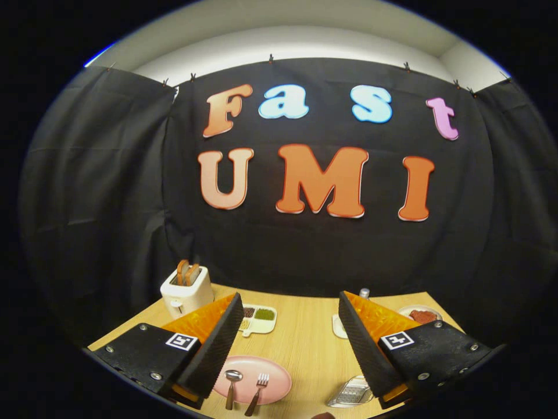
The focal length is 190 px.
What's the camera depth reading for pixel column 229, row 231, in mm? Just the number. 874
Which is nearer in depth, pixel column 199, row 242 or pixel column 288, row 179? pixel column 288, row 179
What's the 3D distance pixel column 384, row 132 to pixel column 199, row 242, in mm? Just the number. 1067
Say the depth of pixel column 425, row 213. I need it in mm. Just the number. 612
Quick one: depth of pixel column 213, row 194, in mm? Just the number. 875
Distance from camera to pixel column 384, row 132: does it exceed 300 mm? Yes.
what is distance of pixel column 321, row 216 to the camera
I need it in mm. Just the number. 741
